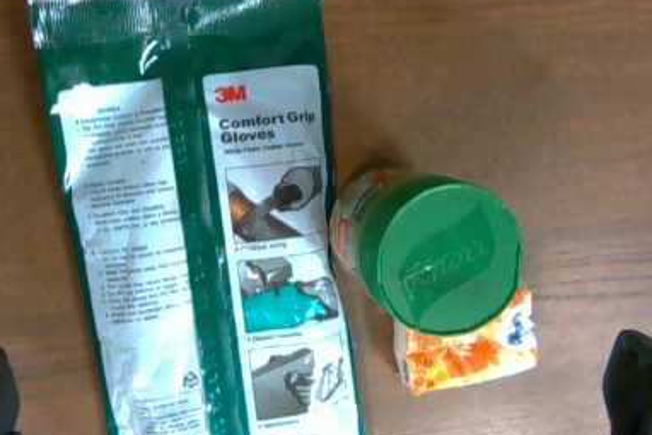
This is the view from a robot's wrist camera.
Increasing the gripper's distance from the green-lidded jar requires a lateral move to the left.
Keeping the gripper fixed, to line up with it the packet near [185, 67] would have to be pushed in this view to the right.
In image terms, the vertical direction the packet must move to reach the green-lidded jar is down.
